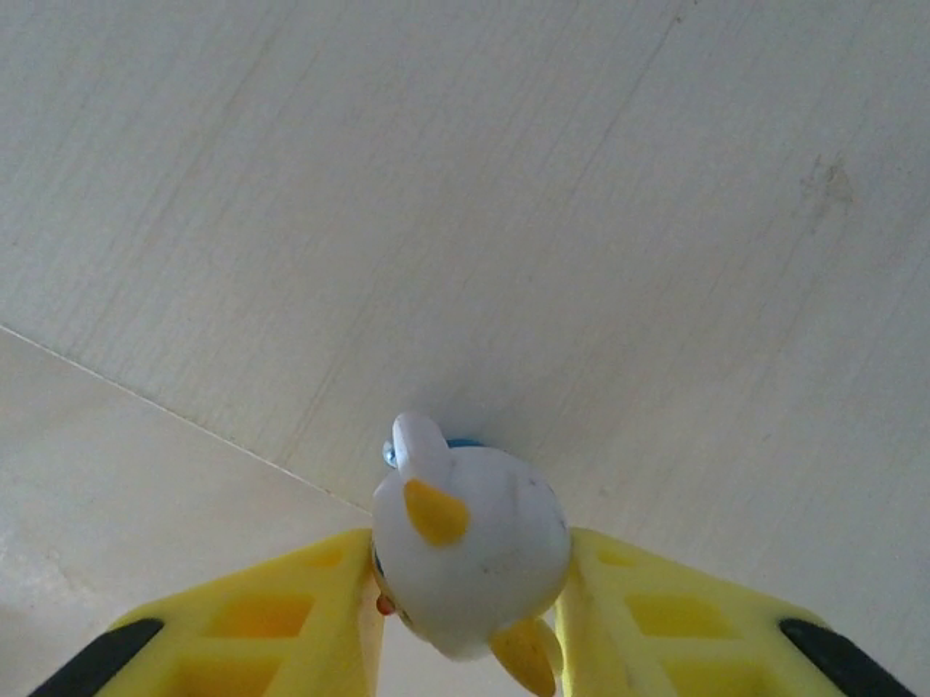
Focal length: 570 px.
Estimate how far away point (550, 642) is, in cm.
7.9
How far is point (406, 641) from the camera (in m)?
0.182
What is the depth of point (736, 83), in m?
0.117
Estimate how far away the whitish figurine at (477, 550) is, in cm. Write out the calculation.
True size ≈ 2.8 cm
Edges: (436, 647), (517, 457)
Size in pixels = sqrt((517 - 436)^2 + (647 - 457)^2) = 207 px
Distance = focal length * true size / size in pixels = 570 * 2.8 / 207 = 7.7 cm
